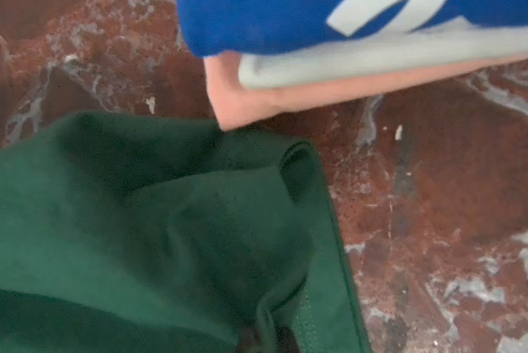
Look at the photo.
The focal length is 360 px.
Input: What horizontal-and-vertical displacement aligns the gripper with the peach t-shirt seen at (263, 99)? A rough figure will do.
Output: Right: 0.00 m; up: 0.04 m
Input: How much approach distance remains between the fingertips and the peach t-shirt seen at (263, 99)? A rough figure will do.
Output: 0.06 m
